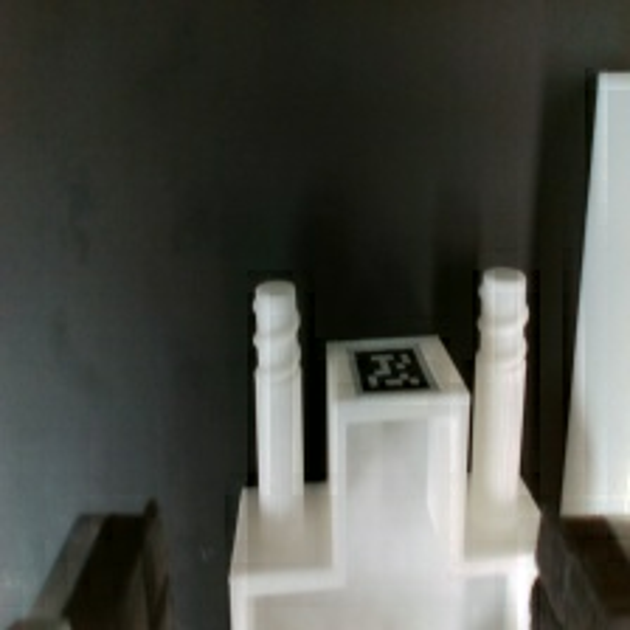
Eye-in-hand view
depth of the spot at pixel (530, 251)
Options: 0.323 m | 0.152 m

0.152 m

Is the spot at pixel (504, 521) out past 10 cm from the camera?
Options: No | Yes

Yes

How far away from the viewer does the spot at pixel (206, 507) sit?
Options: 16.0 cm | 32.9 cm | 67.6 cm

16.0 cm

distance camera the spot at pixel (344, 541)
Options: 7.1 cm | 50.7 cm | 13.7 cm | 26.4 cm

13.7 cm

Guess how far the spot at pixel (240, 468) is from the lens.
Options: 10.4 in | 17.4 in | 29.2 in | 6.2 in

6.2 in

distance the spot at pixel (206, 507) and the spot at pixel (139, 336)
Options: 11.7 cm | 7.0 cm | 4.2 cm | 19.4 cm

4.2 cm

